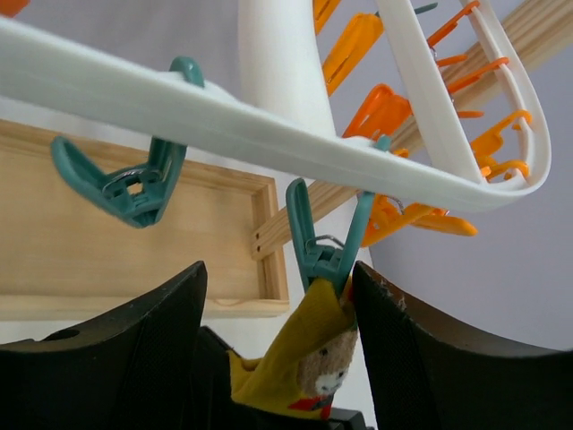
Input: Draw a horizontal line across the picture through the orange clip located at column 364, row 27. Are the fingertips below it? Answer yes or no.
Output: Yes.
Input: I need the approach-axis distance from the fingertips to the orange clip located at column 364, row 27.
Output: In the pointing direction, the distance still to close between the jaws and the orange clip located at column 364, row 27 is 14.6 cm.
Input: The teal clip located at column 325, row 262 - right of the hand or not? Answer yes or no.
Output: yes
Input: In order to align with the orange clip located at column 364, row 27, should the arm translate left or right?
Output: To reach the orange clip located at column 364, row 27, the hand has to go right.
